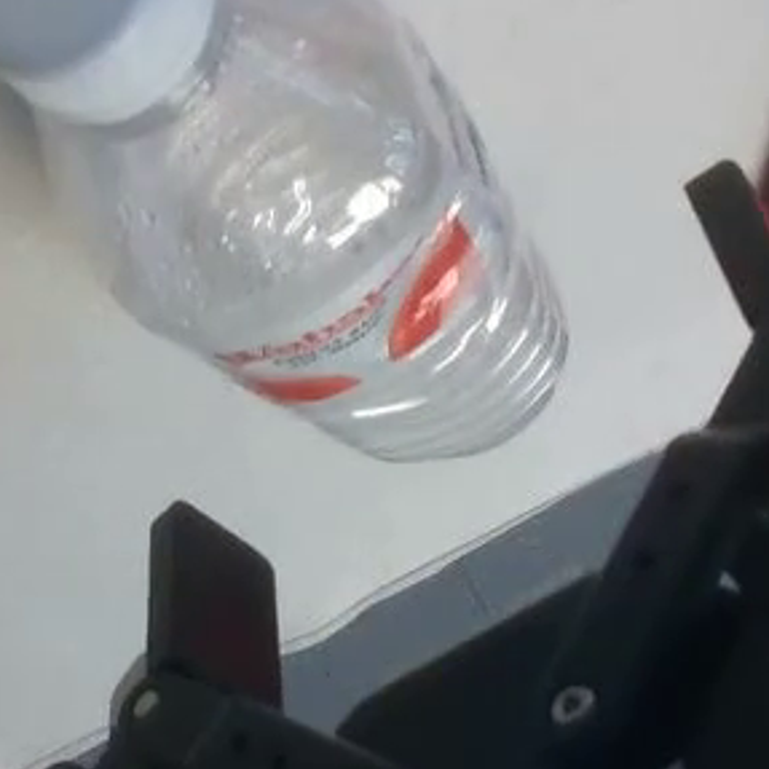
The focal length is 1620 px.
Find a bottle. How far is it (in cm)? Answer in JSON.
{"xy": [269, 170], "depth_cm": 24.6}
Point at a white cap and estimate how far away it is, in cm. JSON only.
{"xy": [97, 36], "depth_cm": 20.9}
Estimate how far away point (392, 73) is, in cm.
26.0
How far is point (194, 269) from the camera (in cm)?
25.9
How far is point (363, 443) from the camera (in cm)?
36.5
